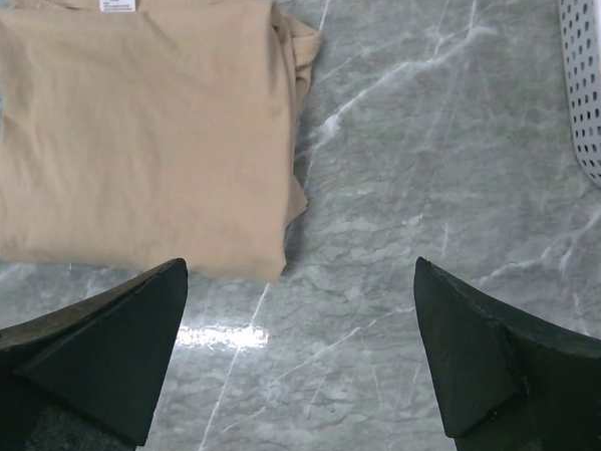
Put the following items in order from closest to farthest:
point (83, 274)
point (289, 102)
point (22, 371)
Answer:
1. point (22, 371)
2. point (289, 102)
3. point (83, 274)

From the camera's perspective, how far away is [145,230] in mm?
315

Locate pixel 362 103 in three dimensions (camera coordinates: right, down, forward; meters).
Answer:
(0.051, -0.100, 0.321)

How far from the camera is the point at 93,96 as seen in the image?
325 millimetres

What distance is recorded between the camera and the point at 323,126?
1.068 ft

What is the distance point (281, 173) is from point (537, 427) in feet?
0.80

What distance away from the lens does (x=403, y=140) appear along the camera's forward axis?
319 mm

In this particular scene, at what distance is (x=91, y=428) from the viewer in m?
0.09

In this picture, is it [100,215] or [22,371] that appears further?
[100,215]

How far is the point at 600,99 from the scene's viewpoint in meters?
0.24

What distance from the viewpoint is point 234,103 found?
1.003ft

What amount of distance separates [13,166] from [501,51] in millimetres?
409

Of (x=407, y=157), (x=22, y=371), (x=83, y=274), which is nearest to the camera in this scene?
(x=22, y=371)

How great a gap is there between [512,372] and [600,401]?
0.89 inches

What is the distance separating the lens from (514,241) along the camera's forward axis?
0.31m

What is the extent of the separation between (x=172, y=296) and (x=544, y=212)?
29.6cm

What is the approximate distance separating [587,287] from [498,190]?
0.10 m

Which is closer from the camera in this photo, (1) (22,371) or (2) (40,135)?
(1) (22,371)

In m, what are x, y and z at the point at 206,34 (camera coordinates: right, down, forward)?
(-0.071, -0.145, 0.298)

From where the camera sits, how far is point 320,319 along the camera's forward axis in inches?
13.01

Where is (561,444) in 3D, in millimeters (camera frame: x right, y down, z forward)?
(43, 36, 64)

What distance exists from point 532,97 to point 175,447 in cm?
42.0

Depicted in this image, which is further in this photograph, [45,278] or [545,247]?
[45,278]
